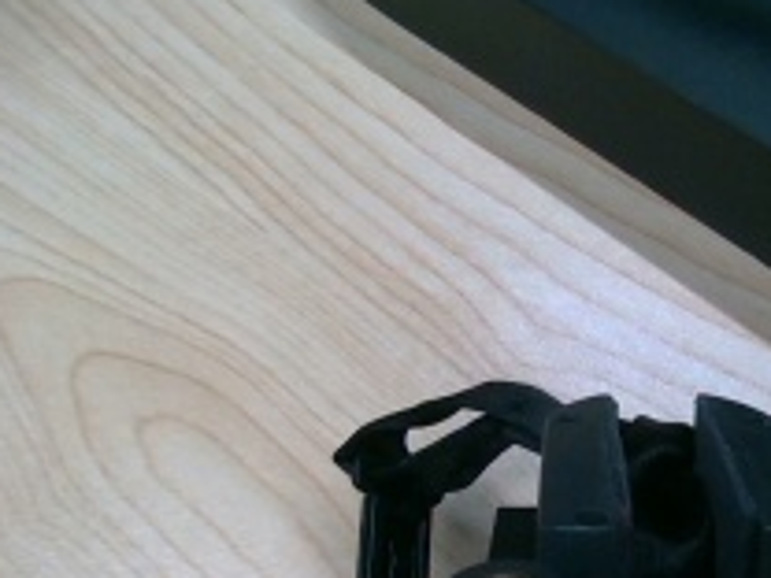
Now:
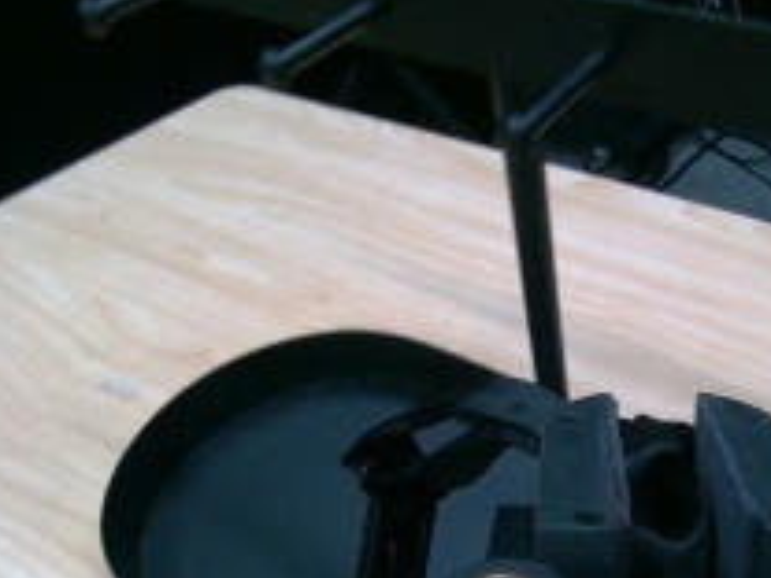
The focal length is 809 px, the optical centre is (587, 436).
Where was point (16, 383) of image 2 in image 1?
out of view
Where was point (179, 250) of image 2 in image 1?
out of view
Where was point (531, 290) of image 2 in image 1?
out of view
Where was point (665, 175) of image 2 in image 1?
out of view
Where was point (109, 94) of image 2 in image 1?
out of view
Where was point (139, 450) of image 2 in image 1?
out of view
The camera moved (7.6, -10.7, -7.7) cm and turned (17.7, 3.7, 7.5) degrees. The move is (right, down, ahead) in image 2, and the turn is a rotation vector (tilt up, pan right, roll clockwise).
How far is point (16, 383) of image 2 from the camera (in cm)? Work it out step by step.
Same point in image 1: out of view, so can't triangulate
Estimated depth ≈ 39.8 cm
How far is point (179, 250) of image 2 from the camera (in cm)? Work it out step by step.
Same point in image 1: out of view, so can't triangulate
Estimated depth ≈ 47.0 cm
